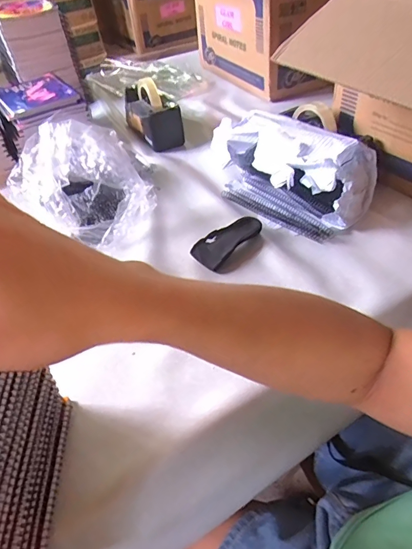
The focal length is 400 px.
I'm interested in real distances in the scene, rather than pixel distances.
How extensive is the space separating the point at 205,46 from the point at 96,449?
45.23 inches

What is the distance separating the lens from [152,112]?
33.03 inches

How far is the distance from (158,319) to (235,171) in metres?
0.635

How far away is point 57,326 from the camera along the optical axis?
0.516 ft

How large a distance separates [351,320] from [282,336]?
2.69 inches

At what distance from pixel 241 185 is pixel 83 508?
1.871ft

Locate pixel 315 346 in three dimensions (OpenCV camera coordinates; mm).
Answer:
(66, 43, 240)

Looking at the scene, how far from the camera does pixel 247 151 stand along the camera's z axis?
0.742m

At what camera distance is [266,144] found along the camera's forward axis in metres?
0.681

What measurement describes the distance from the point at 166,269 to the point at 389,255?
327mm

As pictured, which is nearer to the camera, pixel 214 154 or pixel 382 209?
pixel 382 209

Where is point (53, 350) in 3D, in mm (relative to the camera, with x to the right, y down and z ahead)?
(-60, 30, 161)

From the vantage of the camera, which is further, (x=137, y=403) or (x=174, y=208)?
(x=174, y=208)

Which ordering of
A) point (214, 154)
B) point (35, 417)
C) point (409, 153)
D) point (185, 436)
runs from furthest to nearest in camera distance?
point (214, 154) > point (409, 153) > point (185, 436) > point (35, 417)

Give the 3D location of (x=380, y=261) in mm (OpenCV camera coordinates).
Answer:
(247, -18, 565)

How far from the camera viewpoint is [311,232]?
24.62 inches

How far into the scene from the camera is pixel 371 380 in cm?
26.7

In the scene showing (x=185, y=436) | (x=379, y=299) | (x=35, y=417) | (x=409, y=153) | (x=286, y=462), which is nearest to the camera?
(x=35, y=417)

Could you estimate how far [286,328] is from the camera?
235mm

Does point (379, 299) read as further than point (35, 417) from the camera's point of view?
Yes

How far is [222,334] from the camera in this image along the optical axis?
8.34 inches

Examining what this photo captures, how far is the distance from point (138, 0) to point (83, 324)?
189.9 centimetres

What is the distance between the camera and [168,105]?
0.837m
